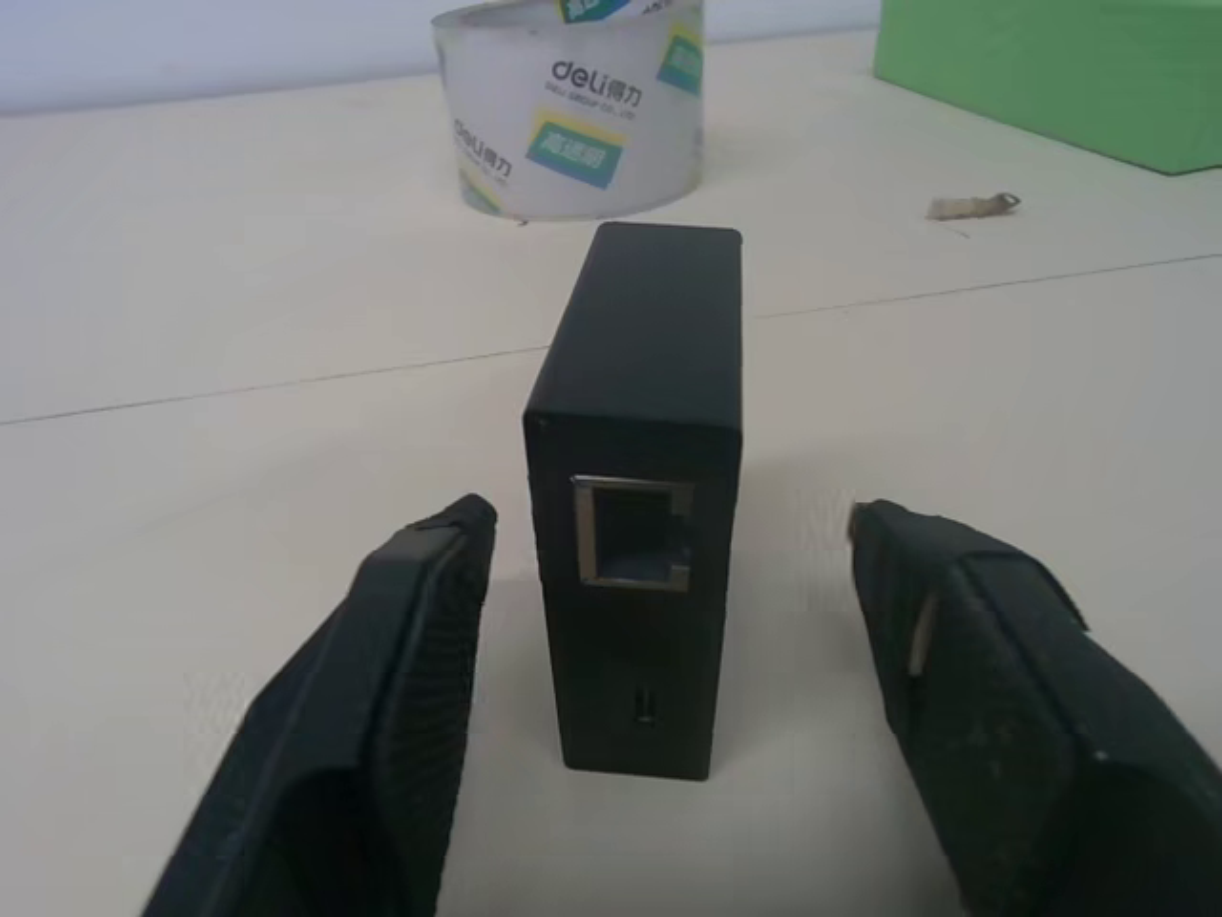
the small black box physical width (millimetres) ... 21
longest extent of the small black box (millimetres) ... 81
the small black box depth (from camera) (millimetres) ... 74
